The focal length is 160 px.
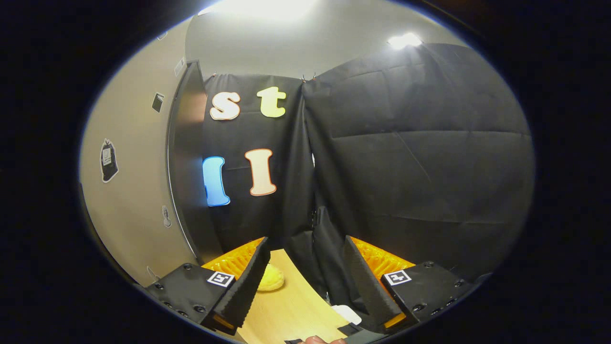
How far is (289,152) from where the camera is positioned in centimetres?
92.2

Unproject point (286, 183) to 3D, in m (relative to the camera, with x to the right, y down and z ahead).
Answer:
(-0.130, 0.055, 0.931)

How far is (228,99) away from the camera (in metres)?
0.706

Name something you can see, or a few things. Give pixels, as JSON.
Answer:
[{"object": "swung-open cabinet door", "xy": [188, 157]}]

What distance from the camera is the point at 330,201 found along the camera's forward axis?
0.799 metres

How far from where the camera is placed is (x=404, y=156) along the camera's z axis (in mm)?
489

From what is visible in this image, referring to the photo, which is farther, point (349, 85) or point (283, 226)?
point (283, 226)

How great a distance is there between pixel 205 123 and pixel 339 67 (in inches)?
33.15

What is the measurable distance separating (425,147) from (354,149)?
31.7 centimetres

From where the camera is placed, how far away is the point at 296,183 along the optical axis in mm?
908

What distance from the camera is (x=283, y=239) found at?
954mm

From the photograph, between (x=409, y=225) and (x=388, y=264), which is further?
(x=409, y=225)

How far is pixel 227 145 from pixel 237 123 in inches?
6.07

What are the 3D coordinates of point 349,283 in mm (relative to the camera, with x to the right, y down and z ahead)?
(253, 735, 684)

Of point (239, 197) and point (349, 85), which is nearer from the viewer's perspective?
point (349, 85)

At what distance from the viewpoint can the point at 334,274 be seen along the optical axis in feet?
2.510

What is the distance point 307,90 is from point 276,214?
3.126 ft

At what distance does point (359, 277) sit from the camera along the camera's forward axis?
0.285ft
